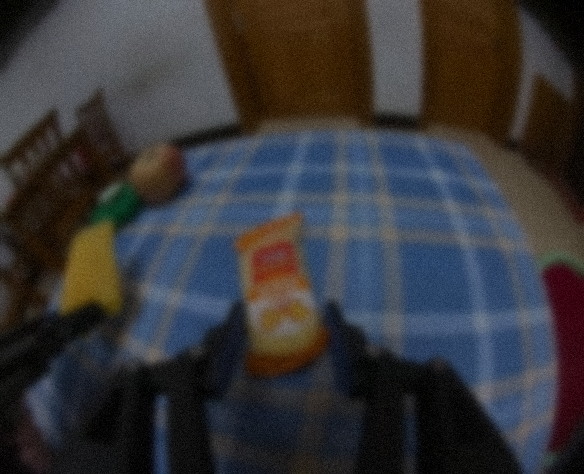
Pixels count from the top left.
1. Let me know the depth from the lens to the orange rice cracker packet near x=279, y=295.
Roughly 11.4 cm from the viewpoint.
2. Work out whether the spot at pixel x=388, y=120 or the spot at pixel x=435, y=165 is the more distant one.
Probably the spot at pixel x=388, y=120.
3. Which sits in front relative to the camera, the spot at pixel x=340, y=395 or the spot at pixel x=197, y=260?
That's the spot at pixel x=340, y=395.
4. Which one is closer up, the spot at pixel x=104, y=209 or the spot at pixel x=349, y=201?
It looks like the spot at pixel x=349, y=201 is nearer.
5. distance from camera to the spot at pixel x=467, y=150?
21.1 cm from the camera.
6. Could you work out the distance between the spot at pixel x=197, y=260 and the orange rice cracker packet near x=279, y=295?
Looks like 8.7 cm.
